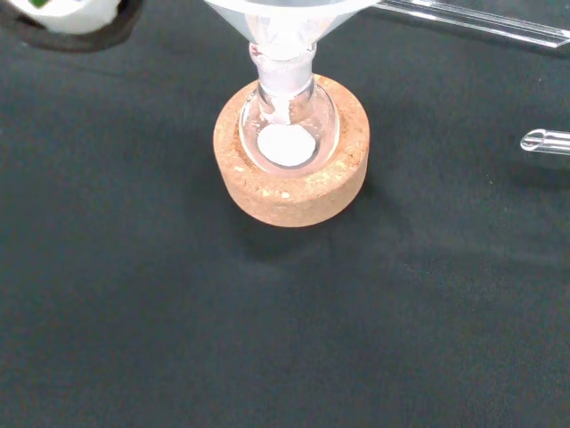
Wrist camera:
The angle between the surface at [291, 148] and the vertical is 36°.
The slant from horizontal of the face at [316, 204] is 88°.
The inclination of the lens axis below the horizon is 63°.
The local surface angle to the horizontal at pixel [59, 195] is 0°.
